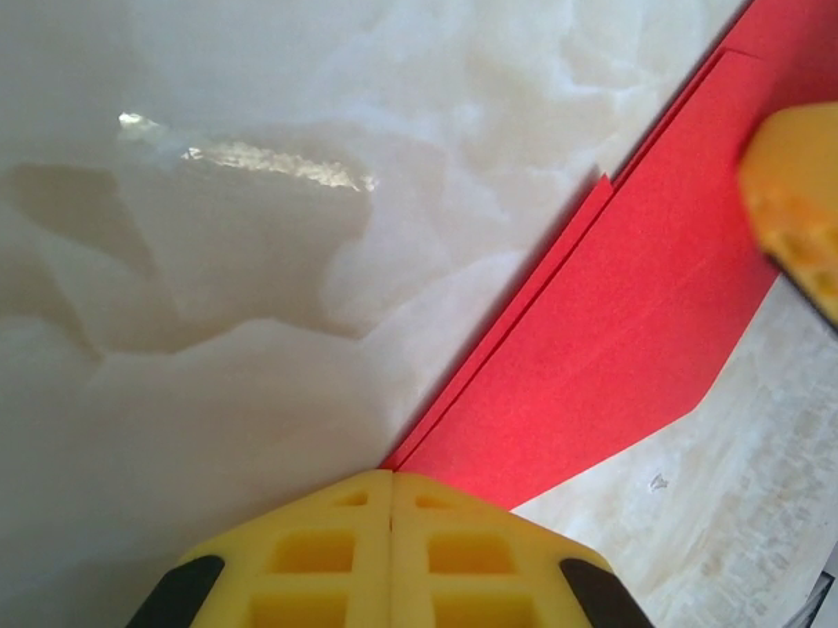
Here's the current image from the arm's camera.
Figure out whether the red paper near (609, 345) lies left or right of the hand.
right
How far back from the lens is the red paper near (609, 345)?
about 0.122 m
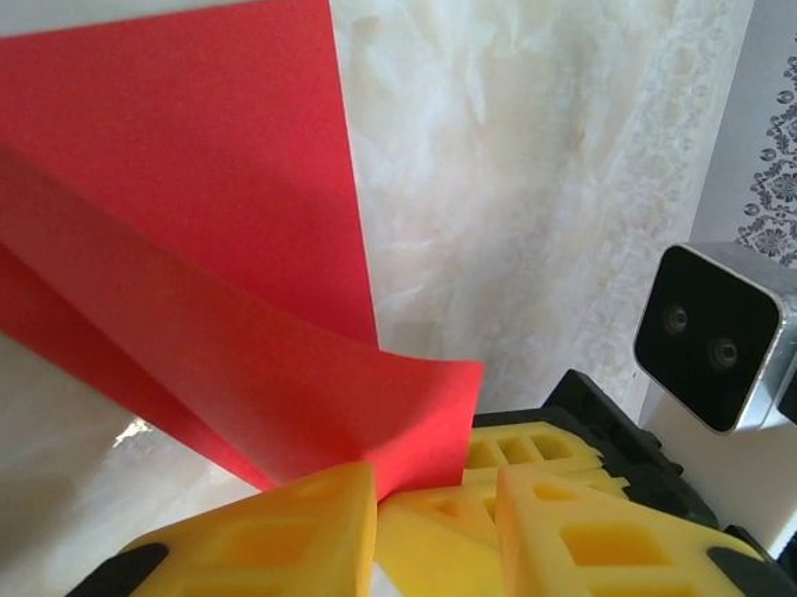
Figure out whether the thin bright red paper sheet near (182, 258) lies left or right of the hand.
left
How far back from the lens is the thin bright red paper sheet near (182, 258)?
about 0.086 m
